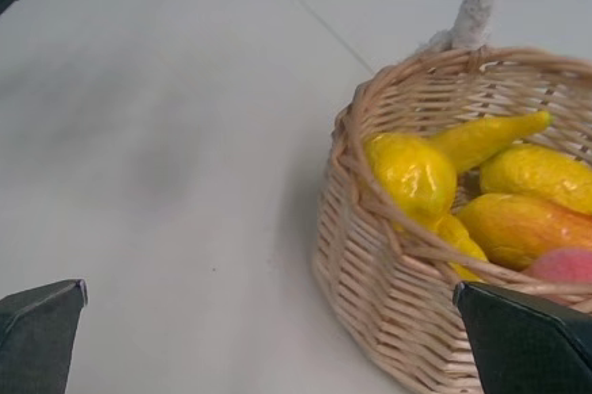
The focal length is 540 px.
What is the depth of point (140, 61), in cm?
48.5
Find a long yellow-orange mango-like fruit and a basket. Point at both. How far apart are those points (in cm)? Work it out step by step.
Long yellow-orange mango-like fruit: pixel (472, 142), depth ≈ 34.3 cm
Basket: pixel (386, 279), depth ≈ 24.6 cm
Offset in the image plane ≈ 11.8 cm
Depth offset = 34.3 − 24.6 = 9.7 cm
Distance = √(offset in the image plane² + depth offset²) = √(11.8² + 9.7²) = 15.3 cm
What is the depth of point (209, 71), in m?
0.475
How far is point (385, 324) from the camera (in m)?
0.257
